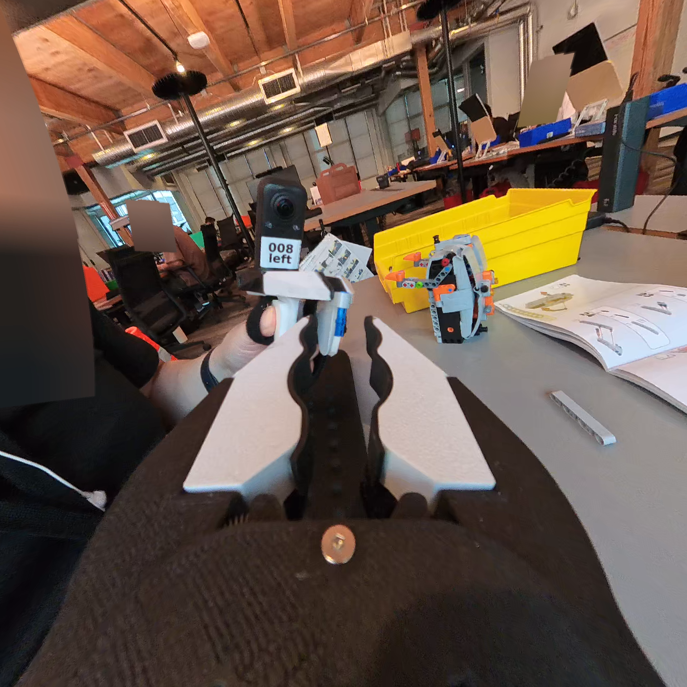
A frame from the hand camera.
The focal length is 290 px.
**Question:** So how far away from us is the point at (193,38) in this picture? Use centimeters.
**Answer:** Approximately 359.7 cm

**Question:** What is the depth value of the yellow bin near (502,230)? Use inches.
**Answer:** Approximately 15.8 in

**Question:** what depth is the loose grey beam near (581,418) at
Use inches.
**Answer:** Approximately 8.6 in

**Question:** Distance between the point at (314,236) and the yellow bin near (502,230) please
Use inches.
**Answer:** Approximately 70.8 in

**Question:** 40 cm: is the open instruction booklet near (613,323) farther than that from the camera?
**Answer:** Nope

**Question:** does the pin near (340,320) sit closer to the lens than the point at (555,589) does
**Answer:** Nope

